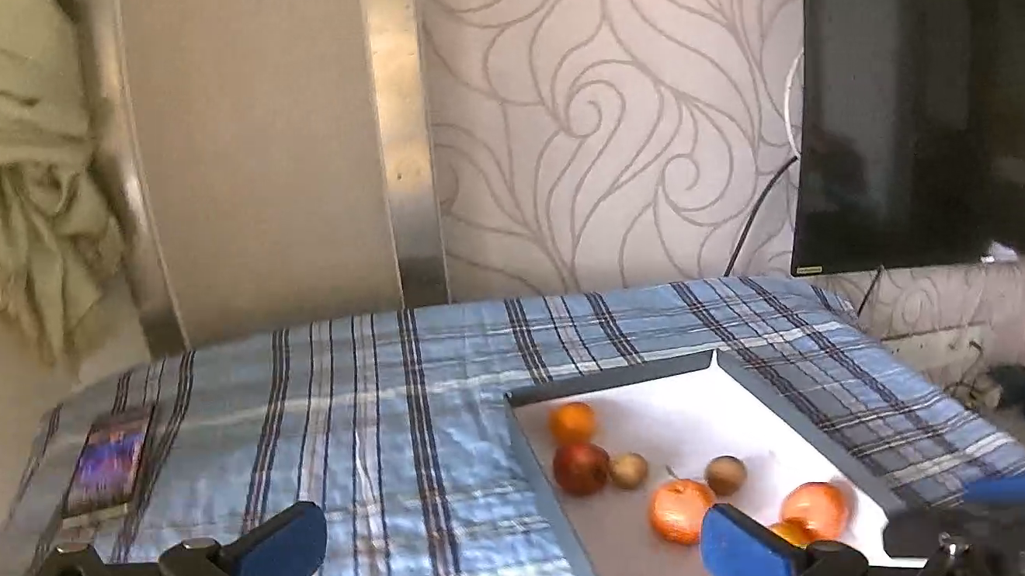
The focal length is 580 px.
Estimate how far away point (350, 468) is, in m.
0.414
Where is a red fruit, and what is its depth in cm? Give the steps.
Pixel: (578, 469)
Opposite edges: (580, 442), (580, 495)
Apparent size = 495 - 442 = 53 px
Actual size: about 3.4 cm
Distance from the camera = focal length * actual size / apparent size = 580 * 3.4 / 53 = 37.2 cm
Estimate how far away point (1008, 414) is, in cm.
96.1
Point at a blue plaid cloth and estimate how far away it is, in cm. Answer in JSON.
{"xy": [376, 420], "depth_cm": 46.5}
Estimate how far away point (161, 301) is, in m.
0.619
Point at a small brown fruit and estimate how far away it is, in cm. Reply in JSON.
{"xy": [725, 473], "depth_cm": 34.3}
